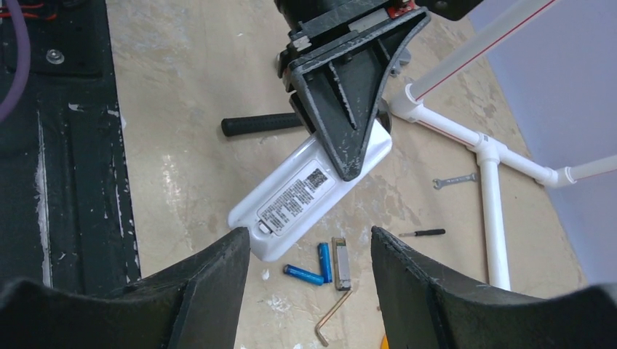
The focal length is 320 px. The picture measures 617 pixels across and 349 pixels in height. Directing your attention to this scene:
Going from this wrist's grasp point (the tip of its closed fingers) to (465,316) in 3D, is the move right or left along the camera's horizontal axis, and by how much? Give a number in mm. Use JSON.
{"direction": "right", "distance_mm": 29}

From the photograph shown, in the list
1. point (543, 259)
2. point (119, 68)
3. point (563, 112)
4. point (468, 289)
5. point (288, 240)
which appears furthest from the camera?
point (563, 112)

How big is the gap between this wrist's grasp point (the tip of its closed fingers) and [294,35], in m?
0.118

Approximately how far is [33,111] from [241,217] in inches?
8.60

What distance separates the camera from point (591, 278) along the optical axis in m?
0.587

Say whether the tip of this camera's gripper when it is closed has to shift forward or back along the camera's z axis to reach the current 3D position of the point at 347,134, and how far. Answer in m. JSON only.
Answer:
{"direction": "forward", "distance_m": 0.067}

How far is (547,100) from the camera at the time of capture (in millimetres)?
626

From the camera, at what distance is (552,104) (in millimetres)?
618

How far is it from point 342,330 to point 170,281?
0.295 metres

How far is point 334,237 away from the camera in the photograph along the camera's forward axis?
1.192 ft

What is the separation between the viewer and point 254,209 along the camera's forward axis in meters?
0.215

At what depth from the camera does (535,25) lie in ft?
2.063

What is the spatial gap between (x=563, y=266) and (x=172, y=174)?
0.651 meters

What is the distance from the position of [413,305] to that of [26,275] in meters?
0.288

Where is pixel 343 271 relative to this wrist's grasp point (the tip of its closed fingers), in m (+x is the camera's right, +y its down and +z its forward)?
(0.034, 0.075, 0.197)

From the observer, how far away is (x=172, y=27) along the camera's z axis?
359mm

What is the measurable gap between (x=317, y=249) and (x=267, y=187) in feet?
0.508

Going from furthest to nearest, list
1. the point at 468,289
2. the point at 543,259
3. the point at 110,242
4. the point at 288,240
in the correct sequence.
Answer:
the point at 543,259, the point at 110,242, the point at 288,240, the point at 468,289

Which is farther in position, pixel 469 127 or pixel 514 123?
pixel 514 123

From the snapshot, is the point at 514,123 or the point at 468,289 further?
the point at 514,123

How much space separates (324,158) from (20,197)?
0.243 metres

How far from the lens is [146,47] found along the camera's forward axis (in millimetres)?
336

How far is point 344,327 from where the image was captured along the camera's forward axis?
0.334 m

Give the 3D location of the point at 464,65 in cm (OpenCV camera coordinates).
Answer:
(17.7, -13.4, 37.0)

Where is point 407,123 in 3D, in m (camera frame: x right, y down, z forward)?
(0.143, -0.085, 0.487)

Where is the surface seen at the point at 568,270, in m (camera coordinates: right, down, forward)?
(0.454, 0.163, 0.558)

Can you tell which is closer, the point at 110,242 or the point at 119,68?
the point at 110,242
